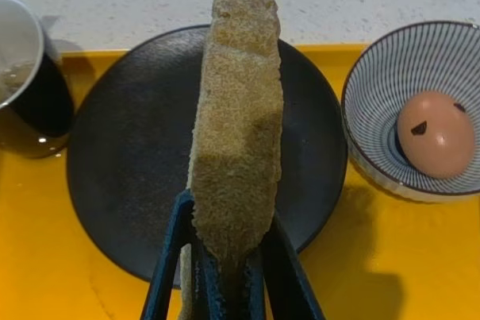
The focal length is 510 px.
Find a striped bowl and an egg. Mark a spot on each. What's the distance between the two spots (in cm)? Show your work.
Striped bowl: pixel (449, 58), depth: about 32.8 cm
Egg: pixel (435, 125), depth: about 31.7 cm
Difference in the image plane: about 4.8 cm
Depth difference = 32.8 - 31.7 = 1.1 cm
Total distance = sqrt(difference in the image plane^2 + depth difference^2) = sqrt(4.8^2 + 1.1^2) = 4.9 cm
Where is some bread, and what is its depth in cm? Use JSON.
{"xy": [227, 214], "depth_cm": 10.0}
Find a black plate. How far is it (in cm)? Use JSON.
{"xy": [128, 151], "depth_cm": 38.4}
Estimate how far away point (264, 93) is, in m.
0.10
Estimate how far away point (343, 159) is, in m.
0.35
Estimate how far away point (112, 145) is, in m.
0.39
